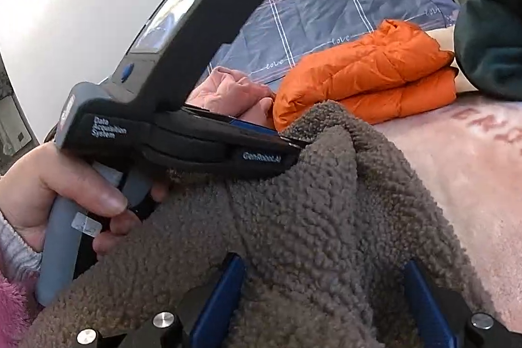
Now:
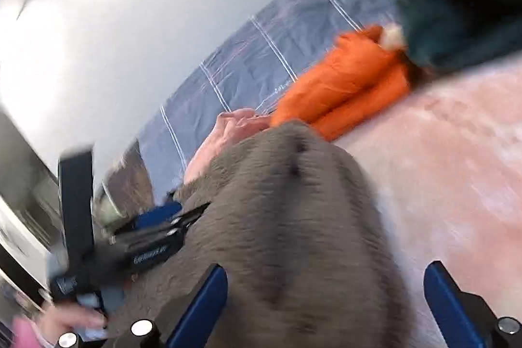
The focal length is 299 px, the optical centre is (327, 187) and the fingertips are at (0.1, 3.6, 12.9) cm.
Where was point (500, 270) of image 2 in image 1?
out of view
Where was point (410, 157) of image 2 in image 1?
[468, 175]
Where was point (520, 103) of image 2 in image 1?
out of view
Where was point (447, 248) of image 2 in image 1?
out of view
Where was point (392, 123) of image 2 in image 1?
[433, 130]
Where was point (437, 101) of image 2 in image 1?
[491, 121]
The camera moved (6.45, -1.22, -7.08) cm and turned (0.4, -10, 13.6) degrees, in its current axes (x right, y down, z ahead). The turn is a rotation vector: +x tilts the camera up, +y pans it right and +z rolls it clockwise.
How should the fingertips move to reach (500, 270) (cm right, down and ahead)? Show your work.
Match in image 1: out of view, so can't triangulate
Estimated depth ~ 14.0 cm
Right of the camera ~ 9.6 cm
Down from the camera ~ 4.6 cm
From the fingertips = (right, down, depth) - fingertips = (9.6, 4.6, 14.0) - (0.1, 3.6, 12.9) = (9.5, 1.0, 1.1) cm
Would the fingertips close on that exact spot? no
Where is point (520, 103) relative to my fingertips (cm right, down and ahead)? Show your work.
Match in image 1: out of view, so can't triangulate
Estimated depth ~ 19.9 cm
Right of the camera ~ 15.8 cm
Down from the camera ~ -6.8 cm
From the fingertips = (right, down, depth) - fingertips = (15.8, -6.8, 19.9) - (0.1, 3.6, 12.9) = (15.7, -10.4, 7.0) cm
Would the fingertips close on that exact spot? no
